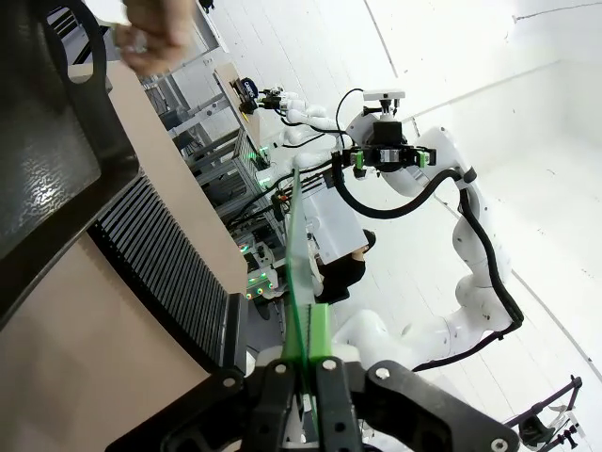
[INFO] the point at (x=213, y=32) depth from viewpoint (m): 2.74
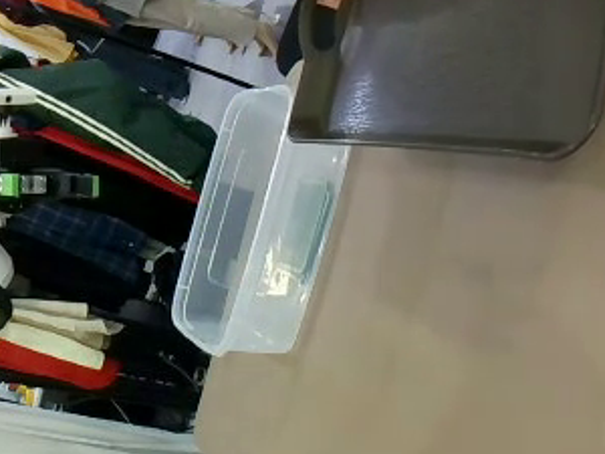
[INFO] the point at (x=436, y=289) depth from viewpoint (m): 0.69
